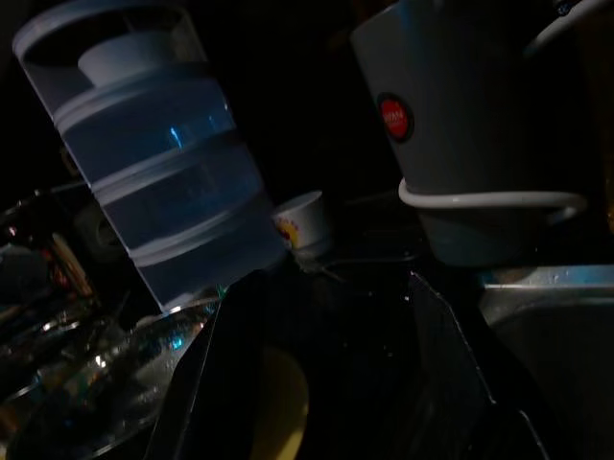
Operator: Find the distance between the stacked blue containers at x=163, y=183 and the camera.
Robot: approximately 53.3 cm
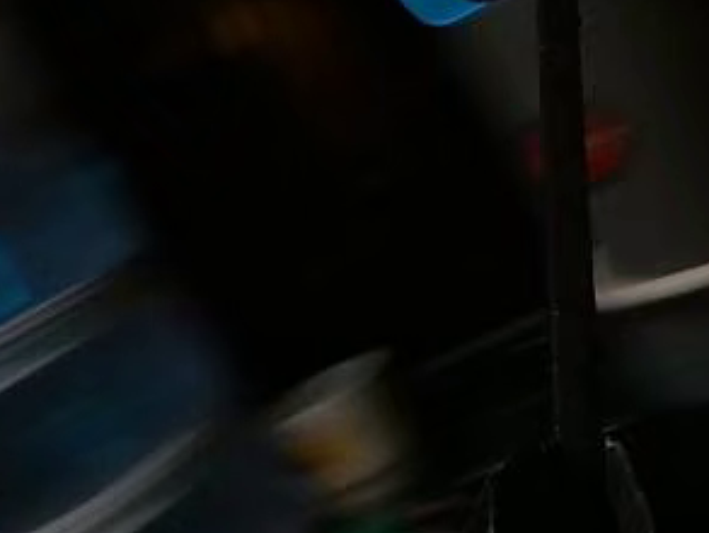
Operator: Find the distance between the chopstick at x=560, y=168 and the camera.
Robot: approximately 11.4 cm
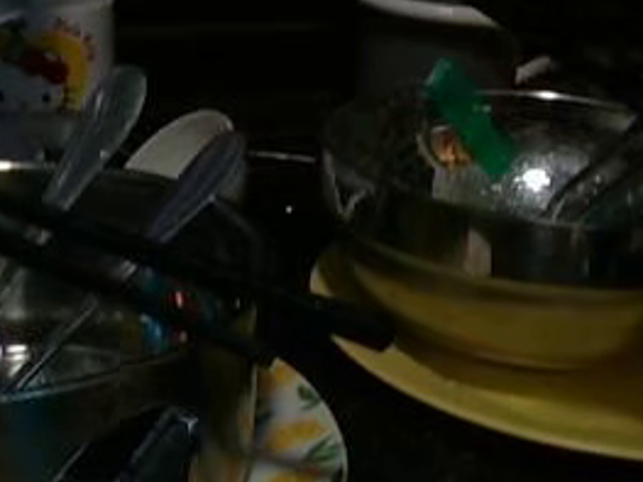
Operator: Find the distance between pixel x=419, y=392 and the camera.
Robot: approximately 32.2 cm
